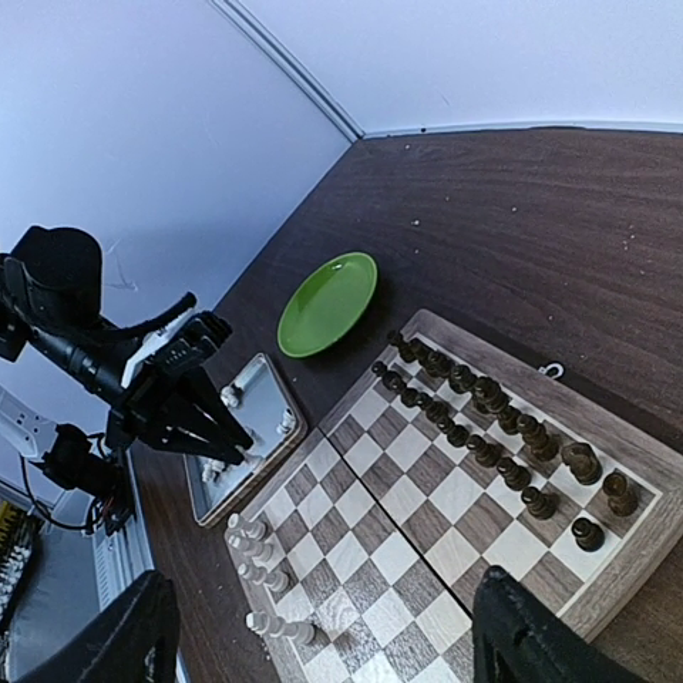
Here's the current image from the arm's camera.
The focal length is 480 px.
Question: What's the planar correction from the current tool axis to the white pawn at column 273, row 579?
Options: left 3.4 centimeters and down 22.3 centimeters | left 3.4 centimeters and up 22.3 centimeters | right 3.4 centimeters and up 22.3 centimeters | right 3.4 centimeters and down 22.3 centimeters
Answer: left 3.4 centimeters and down 22.3 centimeters

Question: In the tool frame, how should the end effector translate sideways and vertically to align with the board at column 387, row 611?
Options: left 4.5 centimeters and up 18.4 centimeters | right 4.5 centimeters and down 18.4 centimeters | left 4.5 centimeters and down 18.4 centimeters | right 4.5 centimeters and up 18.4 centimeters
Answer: right 4.5 centimeters and down 18.4 centimeters

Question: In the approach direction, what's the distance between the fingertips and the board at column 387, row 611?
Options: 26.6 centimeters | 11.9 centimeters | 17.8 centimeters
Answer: 11.9 centimeters

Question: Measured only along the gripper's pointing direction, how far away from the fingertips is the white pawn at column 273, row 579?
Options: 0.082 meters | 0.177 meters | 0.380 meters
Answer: 0.177 meters

